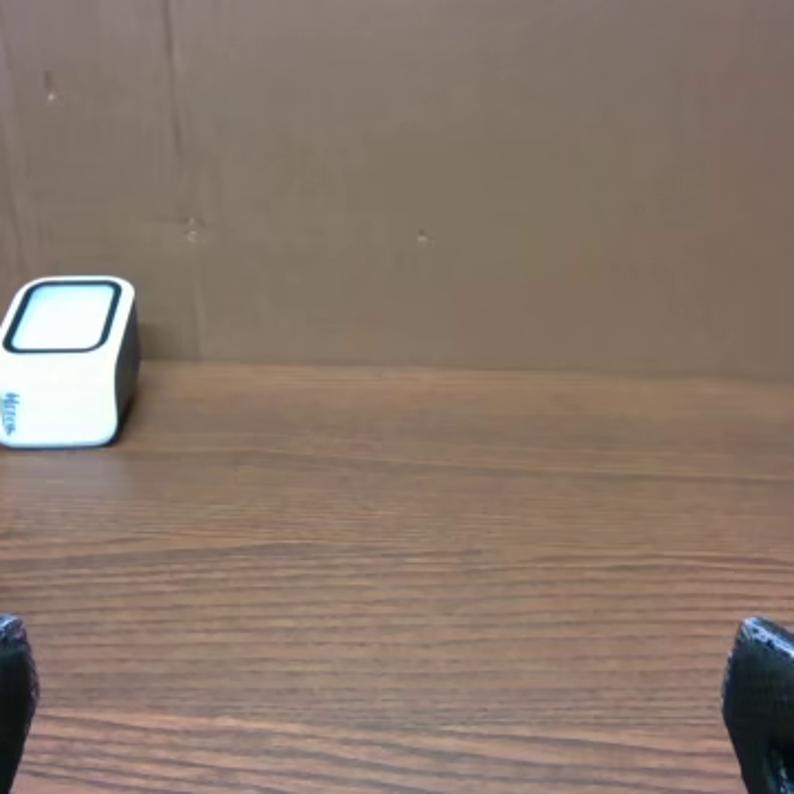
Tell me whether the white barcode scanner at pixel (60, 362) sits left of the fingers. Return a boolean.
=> true
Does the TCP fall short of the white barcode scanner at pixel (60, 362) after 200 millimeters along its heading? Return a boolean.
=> true
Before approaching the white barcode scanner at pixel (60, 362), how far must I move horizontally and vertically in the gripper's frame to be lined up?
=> 217 millimeters left; 111 millimeters down
